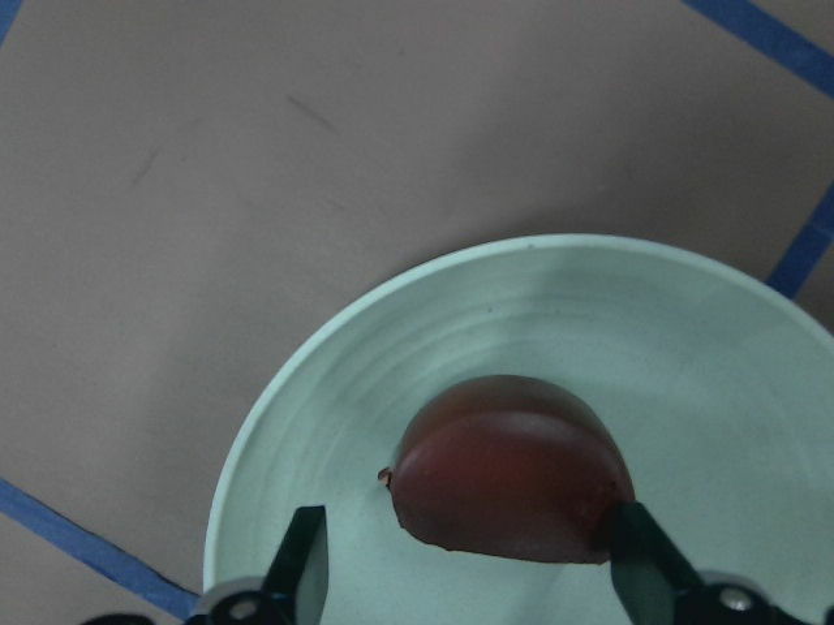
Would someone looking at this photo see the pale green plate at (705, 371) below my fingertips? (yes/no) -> No
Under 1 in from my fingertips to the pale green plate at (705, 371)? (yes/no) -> No
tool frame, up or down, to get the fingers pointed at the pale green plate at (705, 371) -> Up
